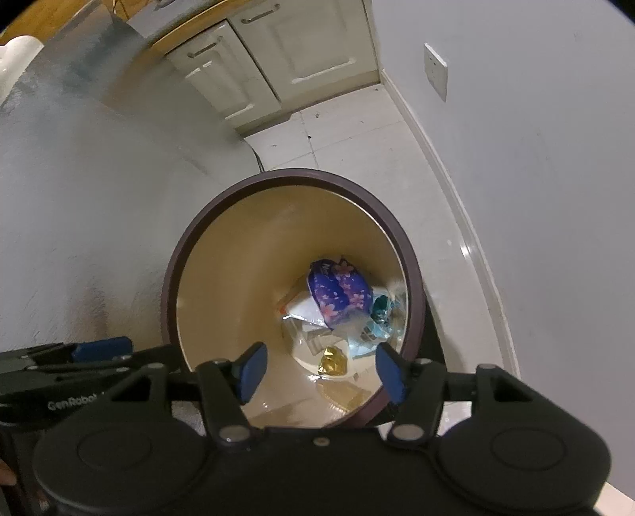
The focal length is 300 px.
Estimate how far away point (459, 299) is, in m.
0.675
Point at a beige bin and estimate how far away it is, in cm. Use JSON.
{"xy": [245, 249], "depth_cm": 35.0}
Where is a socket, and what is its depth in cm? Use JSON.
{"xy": [435, 65], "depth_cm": 42.8}
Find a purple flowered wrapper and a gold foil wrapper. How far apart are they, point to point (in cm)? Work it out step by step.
Purple flowered wrapper: at (338, 287), depth: about 41.3 cm
Gold foil wrapper: at (333, 361), depth: about 45.9 cm
Difference across the image: about 12.0 cm
Depth difference = 45.9 - 41.3 = 4.6 cm
Total distance = sqrt(difference across the image^2 + depth difference^2) = sqrt(12.0^2 + 4.6^2) = 12.9 cm
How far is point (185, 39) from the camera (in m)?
0.501
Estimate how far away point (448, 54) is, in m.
0.364
